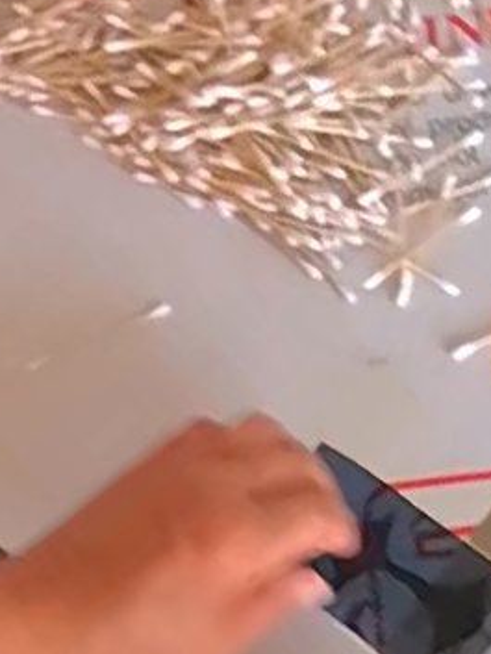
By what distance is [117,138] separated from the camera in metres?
0.535

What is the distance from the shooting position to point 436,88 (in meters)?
0.540

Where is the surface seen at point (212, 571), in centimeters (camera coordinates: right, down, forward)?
(-1.1, 8.1, 34.9)

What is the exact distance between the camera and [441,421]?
0.465m

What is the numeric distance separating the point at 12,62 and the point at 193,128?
11.1 cm

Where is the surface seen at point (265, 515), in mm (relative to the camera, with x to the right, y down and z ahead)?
(7, 65, 364)

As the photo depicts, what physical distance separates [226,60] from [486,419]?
21.4 cm

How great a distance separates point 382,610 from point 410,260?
0.161 metres

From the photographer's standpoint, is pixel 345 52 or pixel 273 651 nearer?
pixel 273 651

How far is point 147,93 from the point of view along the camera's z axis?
541mm

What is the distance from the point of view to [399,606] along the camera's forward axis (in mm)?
431

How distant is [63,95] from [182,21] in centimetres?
6.9

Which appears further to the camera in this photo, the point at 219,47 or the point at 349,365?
the point at 219,47

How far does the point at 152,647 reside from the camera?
0.347 m

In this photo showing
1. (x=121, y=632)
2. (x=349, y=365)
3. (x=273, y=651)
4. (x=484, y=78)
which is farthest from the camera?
(x=484, y=78)

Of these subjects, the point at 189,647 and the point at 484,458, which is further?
the point at 484,458

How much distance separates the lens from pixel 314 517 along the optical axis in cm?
37.5

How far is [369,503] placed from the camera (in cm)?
45.1

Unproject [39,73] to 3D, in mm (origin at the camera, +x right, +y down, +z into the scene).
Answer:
(-101, -124, 562)

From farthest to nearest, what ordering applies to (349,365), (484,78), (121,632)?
(484,78), (349,365), (121,632)

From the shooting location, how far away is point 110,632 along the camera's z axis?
0.343 metres

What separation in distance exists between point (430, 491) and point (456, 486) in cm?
1.2

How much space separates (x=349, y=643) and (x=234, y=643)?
0.083 meters
